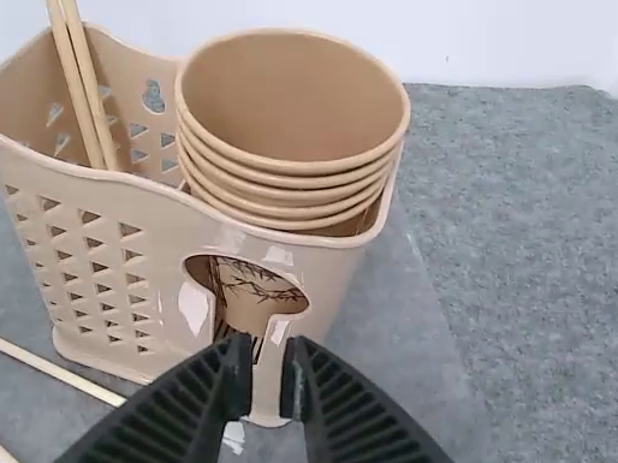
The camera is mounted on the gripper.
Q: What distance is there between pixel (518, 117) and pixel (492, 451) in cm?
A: Straight line: 32.1 centimeters.
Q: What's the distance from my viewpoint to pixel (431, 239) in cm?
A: 40.9 centimeters or so.
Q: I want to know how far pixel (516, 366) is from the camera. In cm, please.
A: Roughly 35.2 centimeters.
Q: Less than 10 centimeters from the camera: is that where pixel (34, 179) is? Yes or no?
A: No
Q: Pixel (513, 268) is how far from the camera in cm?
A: It's 40.4 centimeters away.
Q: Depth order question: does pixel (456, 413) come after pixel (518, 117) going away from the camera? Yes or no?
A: No
